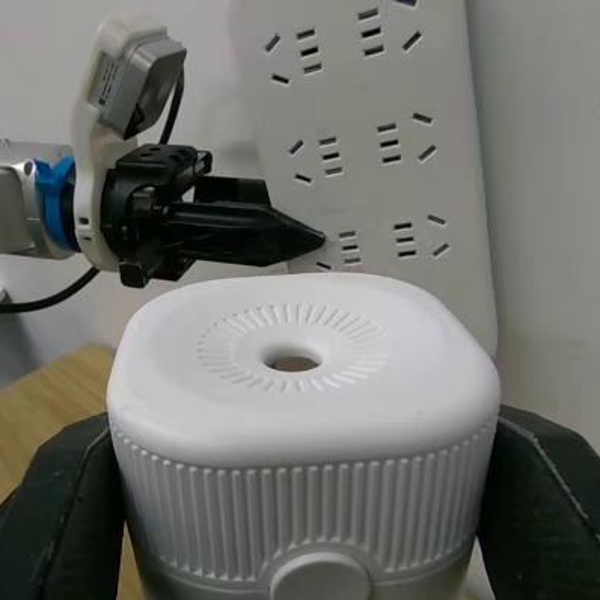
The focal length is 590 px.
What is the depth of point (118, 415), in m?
0.076
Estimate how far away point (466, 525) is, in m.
0.079
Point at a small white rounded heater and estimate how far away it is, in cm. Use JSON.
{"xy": [302, 421], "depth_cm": 6.9}
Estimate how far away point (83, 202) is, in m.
0.268
